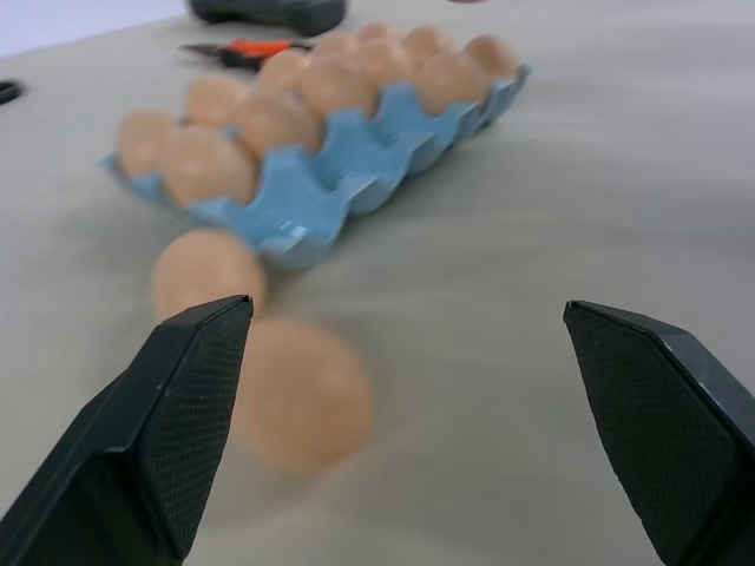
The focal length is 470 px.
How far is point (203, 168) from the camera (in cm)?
20.5
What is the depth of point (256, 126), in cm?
22.2
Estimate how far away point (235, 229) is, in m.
0.193
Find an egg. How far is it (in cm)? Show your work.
Pixel: (145, 129)
Edge pixels: (124, 174), (156, 110)
Apparent size = sqrt((156 - 124)**2 + (174 - 110)**2) = 72 px
Real size ~ 3.8 cm
Depth = focal length * real size / apparent size = 470 * 3.8 / 72 = 24.8 cm
